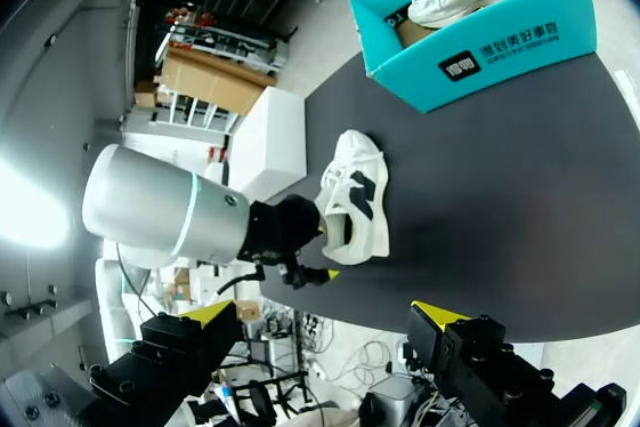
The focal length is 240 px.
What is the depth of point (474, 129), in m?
0.325
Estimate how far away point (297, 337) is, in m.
2.004
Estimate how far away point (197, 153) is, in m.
4.543
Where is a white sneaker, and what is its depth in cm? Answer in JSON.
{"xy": [349, 202], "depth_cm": 43.6}
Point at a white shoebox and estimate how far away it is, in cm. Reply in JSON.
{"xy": [268, 144], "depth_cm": 65.2}
